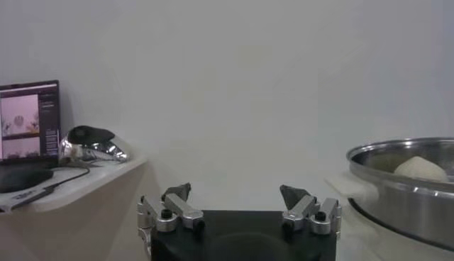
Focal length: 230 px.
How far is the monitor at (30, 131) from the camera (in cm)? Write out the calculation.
Real span ≈ 23.8 cm
Opposite edges: (30, 83), (30, 160)
Span in the image = 160 - 83 = 77 px
Distance from the camera = focal length * real span / span in the image = 230 * 23.8 / 77 = 71.1 cm
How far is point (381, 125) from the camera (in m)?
0.644
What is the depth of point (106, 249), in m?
0.777
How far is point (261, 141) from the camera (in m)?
0.684
